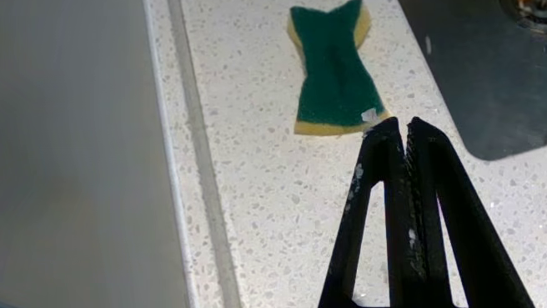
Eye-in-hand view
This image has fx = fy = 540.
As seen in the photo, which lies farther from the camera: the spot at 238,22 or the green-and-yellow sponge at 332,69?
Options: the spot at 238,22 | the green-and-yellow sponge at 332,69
the spot at 238,22
